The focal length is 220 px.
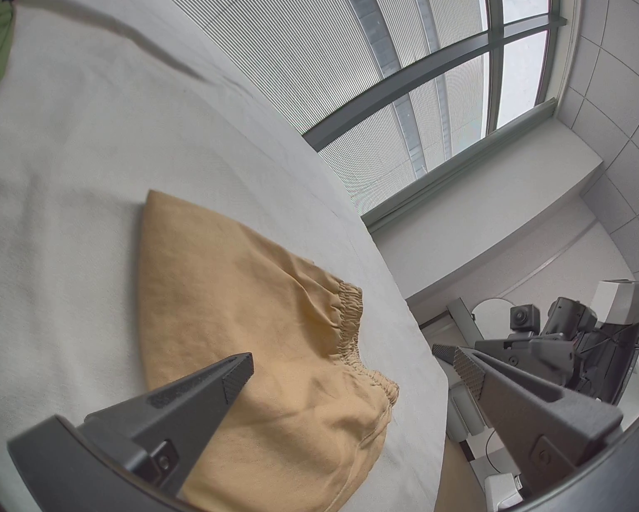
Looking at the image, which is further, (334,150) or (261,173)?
(334,150)

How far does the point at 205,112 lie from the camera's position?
0.302 meters

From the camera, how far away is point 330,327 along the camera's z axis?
220 mm

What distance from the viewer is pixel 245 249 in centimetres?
17.5

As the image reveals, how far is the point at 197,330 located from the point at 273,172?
394 mm

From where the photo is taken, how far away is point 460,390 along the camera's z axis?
5.412 ft

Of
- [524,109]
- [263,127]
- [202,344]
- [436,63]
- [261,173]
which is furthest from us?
[524,109]

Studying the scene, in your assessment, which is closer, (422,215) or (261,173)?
(261,173)

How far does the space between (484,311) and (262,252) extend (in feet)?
8.847

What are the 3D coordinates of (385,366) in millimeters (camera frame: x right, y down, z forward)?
(120, 210, 372)

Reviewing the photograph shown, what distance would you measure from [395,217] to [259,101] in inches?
63.70

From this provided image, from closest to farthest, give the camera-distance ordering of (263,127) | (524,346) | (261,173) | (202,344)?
1. (202,344)
2. (524,346)
3. (261,173)
4. (263,127)

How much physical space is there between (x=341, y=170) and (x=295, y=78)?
2.398ft

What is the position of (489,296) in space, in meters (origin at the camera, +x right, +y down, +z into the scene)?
(1.932, 0.494, 1.999)

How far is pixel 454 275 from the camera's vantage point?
182.9 centimetres

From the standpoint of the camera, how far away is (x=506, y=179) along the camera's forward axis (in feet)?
5.046

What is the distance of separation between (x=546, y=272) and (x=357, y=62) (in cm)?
285.8

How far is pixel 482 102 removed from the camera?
4.254ft

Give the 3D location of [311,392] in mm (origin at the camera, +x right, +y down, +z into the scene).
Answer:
(-8, 97, 141)

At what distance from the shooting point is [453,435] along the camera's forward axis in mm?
1429

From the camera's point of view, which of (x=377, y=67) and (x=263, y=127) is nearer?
(x=263, y=127)

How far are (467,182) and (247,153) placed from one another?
2124 millimetres

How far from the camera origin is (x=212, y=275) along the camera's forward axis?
13.4 cm
